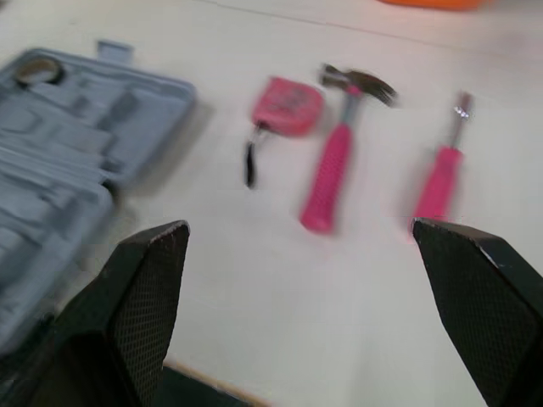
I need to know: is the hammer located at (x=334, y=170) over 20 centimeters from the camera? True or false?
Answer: True.
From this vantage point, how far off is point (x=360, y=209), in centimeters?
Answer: Approx. 24.4 centimeters.
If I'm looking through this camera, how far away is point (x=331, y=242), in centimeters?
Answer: Approx. 23.0 centimeters.
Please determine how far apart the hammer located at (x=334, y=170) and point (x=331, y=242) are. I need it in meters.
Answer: Approx. 0.058 meters.
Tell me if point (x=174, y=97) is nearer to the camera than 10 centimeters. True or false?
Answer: False.
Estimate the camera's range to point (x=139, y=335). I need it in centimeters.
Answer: Approx. 6.5 centimeters.
